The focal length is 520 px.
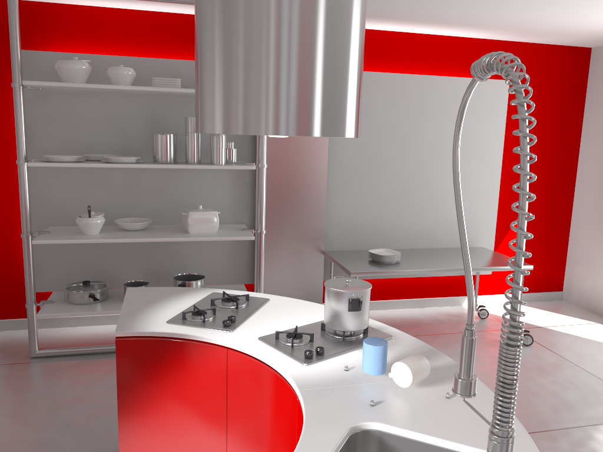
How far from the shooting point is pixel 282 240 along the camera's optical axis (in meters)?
4.37

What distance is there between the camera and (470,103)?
15.2 feet

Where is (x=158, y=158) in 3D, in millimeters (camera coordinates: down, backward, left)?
(-477, -3663, 1006)

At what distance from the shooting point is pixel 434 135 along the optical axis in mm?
4614

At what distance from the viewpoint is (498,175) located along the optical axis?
15.9ft

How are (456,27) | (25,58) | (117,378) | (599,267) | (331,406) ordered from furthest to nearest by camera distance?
1. (599,267)
2. (456,27)
3. (25,58)
4. (117,378)
5. (331,406)

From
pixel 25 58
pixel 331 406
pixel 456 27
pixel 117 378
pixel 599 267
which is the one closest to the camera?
pixel 331 406

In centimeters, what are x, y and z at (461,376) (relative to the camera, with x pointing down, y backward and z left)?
(28, -96, -29)

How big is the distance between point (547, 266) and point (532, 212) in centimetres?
63

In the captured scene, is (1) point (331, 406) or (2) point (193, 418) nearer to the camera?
(1) point (331, 406)

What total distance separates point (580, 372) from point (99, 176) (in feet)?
12.8

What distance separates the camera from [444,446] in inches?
53.8

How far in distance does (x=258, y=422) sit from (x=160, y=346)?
49 centimetres

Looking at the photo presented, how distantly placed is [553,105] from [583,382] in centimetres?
281

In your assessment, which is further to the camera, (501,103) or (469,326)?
(501,103)

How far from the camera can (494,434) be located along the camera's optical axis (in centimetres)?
86

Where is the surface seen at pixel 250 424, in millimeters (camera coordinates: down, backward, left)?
(739, -1942, 189)

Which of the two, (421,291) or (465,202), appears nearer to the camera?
(465,202)

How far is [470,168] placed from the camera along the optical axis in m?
4.76

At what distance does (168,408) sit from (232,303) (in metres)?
0.52

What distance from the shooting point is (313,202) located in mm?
4377

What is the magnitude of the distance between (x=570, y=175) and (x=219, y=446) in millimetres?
4747

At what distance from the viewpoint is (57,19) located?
4018 mm
